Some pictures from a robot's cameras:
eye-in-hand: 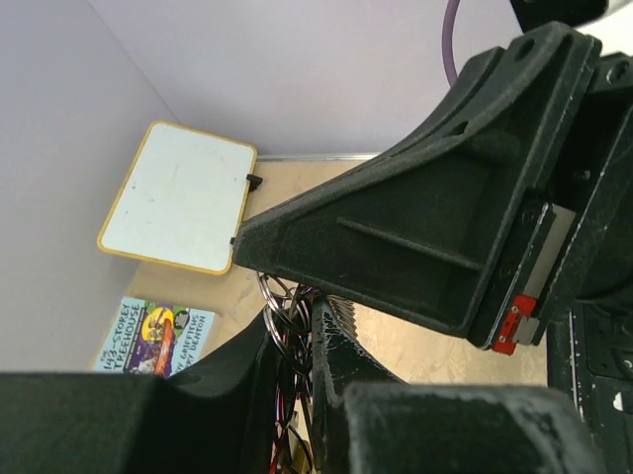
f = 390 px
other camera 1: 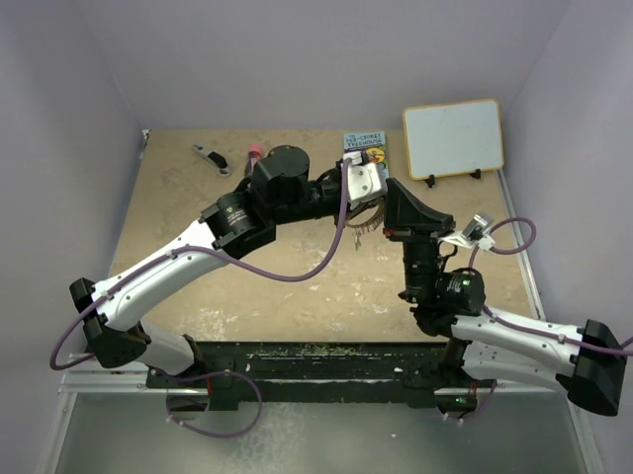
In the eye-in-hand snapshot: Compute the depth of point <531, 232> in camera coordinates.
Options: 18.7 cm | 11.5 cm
11.5 cm
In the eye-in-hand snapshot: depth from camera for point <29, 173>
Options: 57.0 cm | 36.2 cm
57.0 cm
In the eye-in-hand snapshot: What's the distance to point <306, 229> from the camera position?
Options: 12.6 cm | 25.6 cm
12.6 cm
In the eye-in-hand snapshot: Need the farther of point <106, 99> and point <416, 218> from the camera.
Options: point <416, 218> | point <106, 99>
point <106, 99>
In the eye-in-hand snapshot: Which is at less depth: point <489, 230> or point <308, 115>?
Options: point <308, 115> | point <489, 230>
point <489, 230>
